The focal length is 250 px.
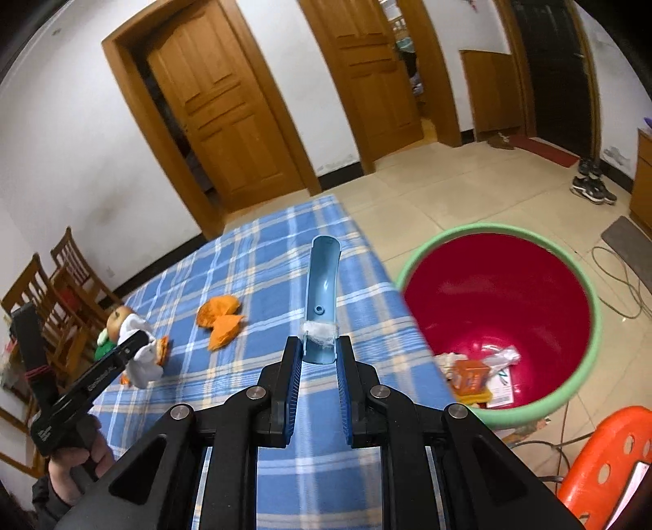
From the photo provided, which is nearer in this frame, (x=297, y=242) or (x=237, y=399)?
(x=237, y=399)

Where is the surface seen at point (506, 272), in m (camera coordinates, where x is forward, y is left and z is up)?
(0.283, -0.260, 0.009)

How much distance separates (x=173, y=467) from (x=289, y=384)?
0.171 feet

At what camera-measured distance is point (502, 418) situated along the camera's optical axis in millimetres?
130

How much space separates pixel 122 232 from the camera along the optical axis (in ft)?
5.282

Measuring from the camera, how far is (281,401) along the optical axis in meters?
0.077

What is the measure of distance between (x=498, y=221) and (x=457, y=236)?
101.8 centimetres

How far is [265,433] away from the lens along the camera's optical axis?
6.6 centimetres

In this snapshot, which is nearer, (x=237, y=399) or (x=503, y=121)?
(x=237, y=399)

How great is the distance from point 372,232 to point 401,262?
29.1 cm

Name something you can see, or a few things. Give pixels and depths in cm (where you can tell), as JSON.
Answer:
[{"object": "orange box", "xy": [470, 374], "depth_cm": 30.7}, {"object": "curved light-blue plastic strip", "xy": [321, 285], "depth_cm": 14.2}, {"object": "orange stool", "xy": [607, 460]}]

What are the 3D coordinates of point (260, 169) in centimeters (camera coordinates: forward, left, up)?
(189.2, 49.2, 89.9)

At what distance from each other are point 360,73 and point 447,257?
2.015 m

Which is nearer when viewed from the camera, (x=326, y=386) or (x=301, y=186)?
(x=326, y=386)

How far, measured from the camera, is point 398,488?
0.136ft

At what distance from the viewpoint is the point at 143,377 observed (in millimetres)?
194

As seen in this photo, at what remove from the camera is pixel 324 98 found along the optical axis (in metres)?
1.377

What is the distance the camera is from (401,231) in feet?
3.924
